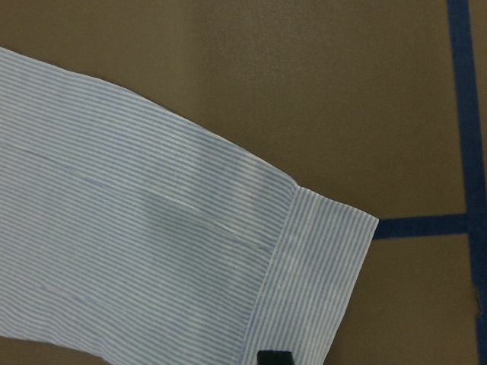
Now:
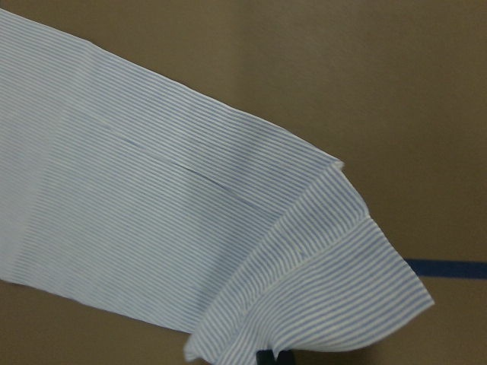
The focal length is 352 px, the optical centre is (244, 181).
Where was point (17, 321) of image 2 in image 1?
out of view
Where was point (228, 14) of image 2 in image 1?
out of view
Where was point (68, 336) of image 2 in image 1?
out of view
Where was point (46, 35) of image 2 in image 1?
out of view
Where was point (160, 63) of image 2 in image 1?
out of view
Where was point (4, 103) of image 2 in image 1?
out of view
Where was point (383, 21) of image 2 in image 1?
out of view
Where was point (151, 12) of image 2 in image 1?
out of view
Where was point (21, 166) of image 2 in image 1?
out of view
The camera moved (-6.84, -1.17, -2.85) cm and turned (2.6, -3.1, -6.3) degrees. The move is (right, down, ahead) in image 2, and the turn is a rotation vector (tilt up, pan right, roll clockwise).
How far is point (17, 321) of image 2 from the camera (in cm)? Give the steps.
In image 1: out of view, so can't triangulate
Estimated depth ≈ 24.5 cm
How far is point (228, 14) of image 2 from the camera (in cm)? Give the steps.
In image 1: out of view, so can't triangulate
Estimated depth ≈ 23.5 cm
